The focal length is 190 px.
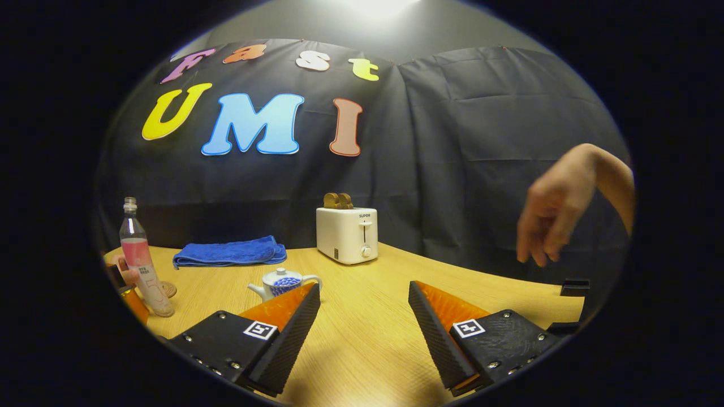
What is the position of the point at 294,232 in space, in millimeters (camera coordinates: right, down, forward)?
(-241, 96, 604)

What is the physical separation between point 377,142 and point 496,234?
681mm

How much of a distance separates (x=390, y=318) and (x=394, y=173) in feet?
2.231

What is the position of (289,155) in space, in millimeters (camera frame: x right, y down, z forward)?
(-258, -209, 573)

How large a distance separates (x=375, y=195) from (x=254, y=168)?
50.5cm

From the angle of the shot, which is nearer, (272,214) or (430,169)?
(272,214)

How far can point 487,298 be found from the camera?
0.228 meters

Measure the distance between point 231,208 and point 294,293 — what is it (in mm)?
522

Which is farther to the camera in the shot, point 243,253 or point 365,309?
point 243,253

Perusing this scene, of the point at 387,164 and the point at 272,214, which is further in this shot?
the point at 387,164

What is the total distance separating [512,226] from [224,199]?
1.001 meters

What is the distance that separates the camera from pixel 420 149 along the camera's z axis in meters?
0.767

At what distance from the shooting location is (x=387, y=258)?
0.519 metres

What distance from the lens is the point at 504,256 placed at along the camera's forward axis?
507 mm

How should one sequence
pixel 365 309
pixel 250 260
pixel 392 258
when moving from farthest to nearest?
pixel 392 258, pixel 250 260, pixel 365 309

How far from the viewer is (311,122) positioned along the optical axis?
1.983 feet

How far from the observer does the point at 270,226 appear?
1.823 ft

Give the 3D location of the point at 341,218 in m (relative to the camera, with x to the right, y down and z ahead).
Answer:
(-0.054, 0.029, 0.448)

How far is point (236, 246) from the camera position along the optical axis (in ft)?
1.470

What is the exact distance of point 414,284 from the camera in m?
0.134

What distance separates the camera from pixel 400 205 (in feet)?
2.551

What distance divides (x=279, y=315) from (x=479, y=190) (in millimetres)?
725

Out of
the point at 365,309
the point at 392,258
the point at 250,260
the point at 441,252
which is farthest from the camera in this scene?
the point at 441,252
